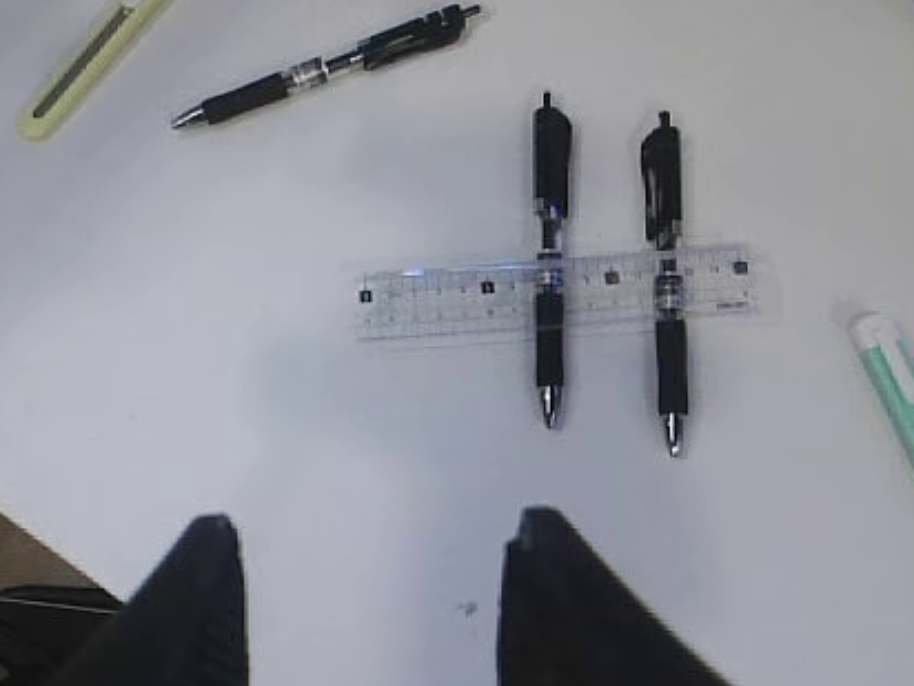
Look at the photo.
Prompt: Find the left/right offset of the ruler at [438, 298] relative to the tips of the gripper.
Response: right: 3.6 cm

Prompt: In the direction the fingers point, how far is the ruler at [438, 298] ahead of the jaws?
Response: approximately 30.9 cm

